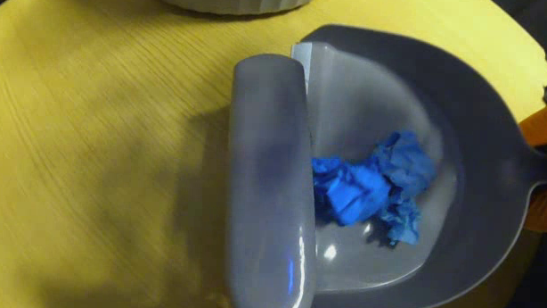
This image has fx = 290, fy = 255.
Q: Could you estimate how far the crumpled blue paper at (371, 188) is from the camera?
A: 161 mm or so.
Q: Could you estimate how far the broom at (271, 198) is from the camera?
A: 117 mm or so.
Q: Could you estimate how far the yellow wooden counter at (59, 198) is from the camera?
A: 157 mm or so.
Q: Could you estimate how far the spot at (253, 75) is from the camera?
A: 142 mm or so.
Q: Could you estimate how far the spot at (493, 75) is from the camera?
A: 251 mm or so.
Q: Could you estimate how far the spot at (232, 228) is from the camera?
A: 113 mm or so.
